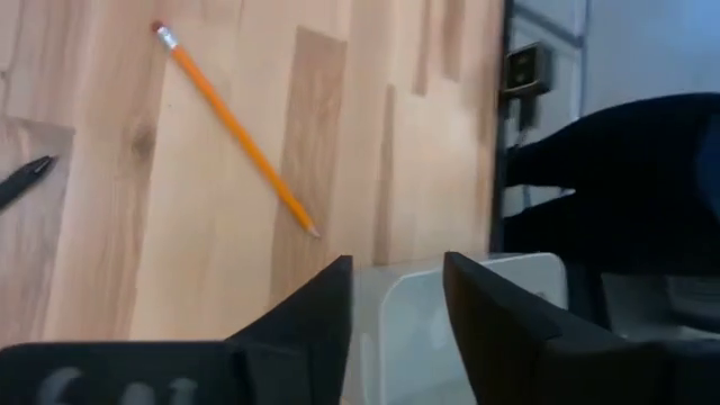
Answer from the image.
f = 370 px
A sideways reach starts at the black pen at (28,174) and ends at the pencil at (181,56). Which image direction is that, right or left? right
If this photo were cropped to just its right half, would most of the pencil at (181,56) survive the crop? no
